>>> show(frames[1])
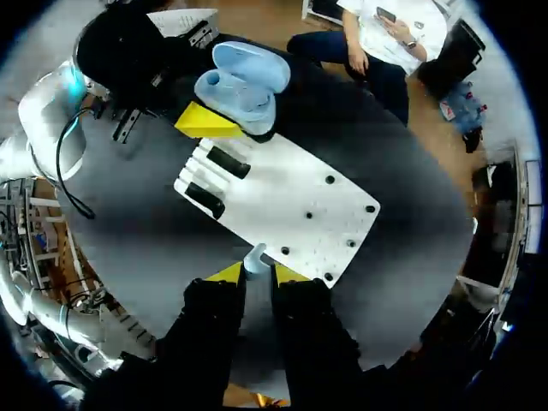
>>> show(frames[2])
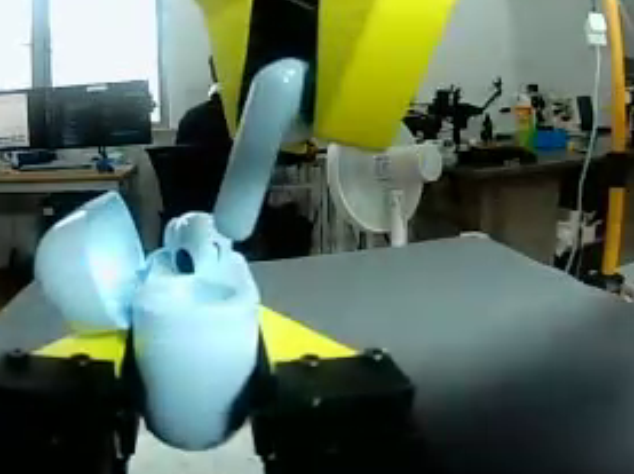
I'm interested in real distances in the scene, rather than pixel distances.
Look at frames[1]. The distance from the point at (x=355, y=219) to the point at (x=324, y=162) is 100 millimetres.
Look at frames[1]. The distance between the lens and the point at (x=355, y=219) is 249 millimetres.
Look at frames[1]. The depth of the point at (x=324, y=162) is 263 millimetres.
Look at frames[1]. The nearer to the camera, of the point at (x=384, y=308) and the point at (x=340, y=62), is the point at (x=384, y=308).
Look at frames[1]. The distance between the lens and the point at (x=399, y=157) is 257 millimetres.
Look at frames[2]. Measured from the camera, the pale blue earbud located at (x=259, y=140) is 81 millimetres away.
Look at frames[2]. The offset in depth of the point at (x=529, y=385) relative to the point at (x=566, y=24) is -2510 millimetres.
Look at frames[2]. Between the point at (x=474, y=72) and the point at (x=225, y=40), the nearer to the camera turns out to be the point at (x=225, y=40).
